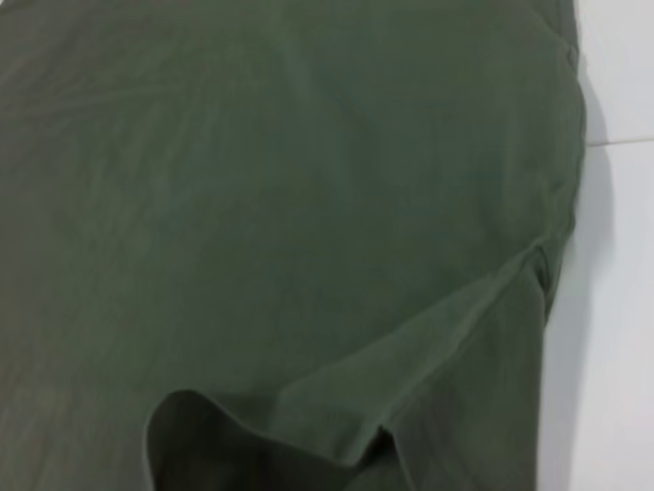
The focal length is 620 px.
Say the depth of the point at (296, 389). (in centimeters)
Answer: Roughly 25.5 centimeters
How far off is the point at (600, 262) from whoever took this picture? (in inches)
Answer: Roughly 10.2 inches
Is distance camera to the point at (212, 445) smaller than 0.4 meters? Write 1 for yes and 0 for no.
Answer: 1
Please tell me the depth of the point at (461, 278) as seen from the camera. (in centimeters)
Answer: Roughly 26.7 centimeters
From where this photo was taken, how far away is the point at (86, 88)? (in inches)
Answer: Roughly 18.3 inches
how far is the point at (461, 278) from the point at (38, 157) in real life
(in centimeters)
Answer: Roughly 30.7 centimeters
